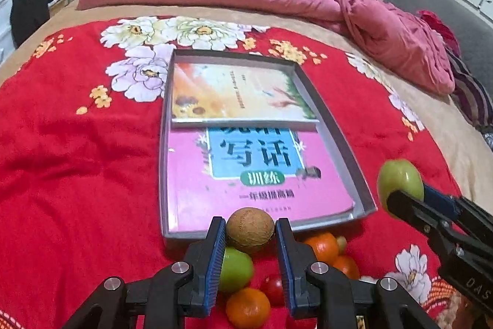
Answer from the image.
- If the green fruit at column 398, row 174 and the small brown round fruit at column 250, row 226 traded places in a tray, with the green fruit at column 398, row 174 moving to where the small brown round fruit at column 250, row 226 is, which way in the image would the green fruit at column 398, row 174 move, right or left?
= left
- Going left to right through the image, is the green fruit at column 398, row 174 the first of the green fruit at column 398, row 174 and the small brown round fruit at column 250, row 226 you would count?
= no
